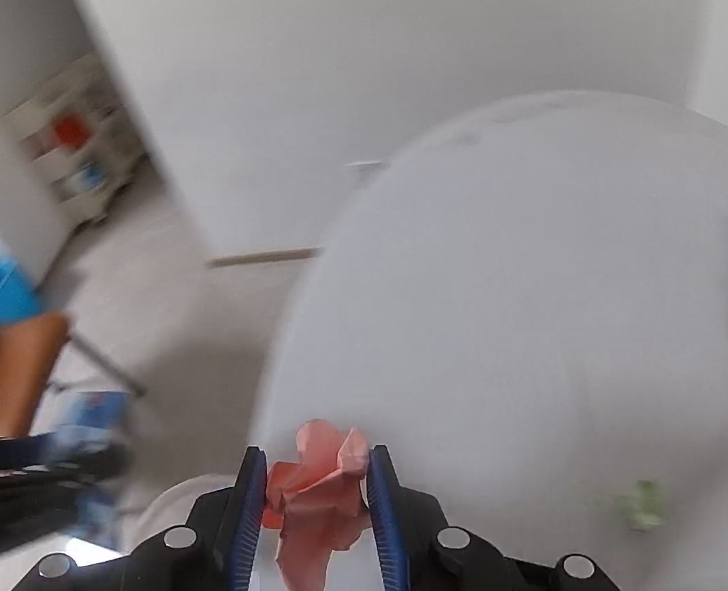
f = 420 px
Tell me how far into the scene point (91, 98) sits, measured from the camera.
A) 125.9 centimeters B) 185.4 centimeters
B)
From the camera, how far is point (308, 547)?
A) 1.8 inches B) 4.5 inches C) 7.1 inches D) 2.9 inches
B)
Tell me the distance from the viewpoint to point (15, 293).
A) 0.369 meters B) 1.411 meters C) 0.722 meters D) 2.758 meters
B)
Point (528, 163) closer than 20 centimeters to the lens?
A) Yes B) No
B)
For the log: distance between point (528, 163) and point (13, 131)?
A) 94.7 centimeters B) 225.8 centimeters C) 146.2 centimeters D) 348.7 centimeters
B)
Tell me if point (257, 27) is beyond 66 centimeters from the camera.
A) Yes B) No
A)
